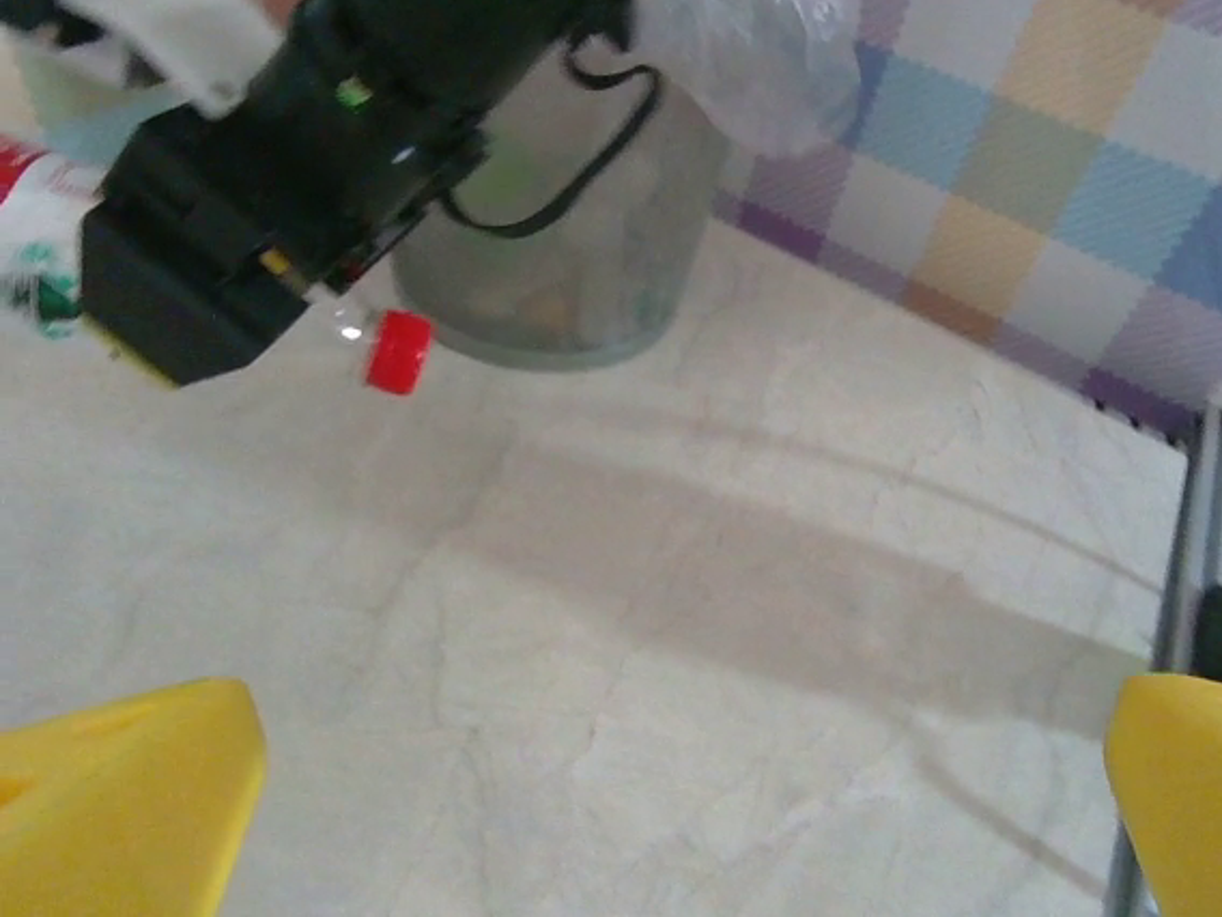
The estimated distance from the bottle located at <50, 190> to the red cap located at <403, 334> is 5 in.
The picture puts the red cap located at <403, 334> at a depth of 13 in.
